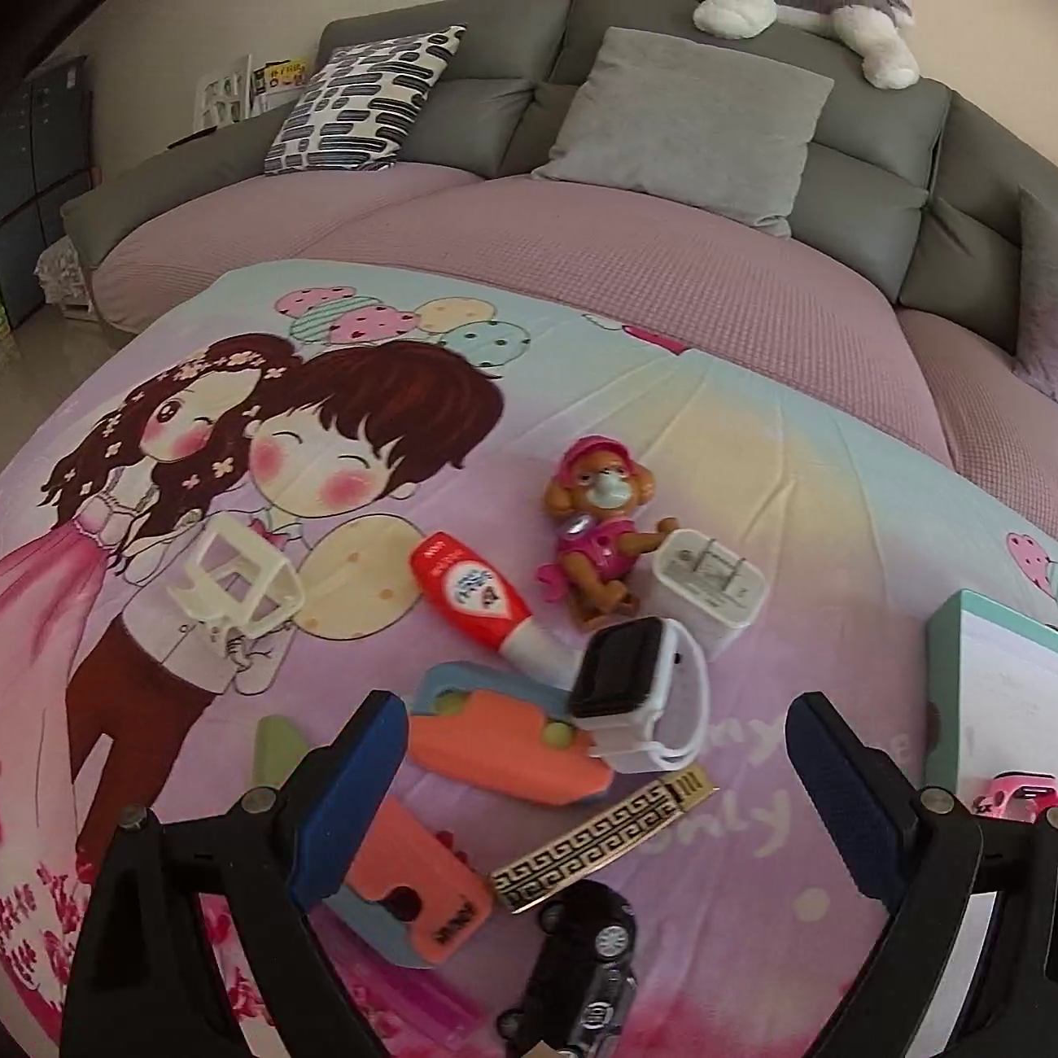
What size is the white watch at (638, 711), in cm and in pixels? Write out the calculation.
Real size ≈ 4.9 cm
Edge pixels: (638, 619), (638, 772)
Apparent size = 772 - 619 = 153 px
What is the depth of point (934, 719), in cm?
18.1
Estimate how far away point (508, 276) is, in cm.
39.4
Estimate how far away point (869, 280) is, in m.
0.679
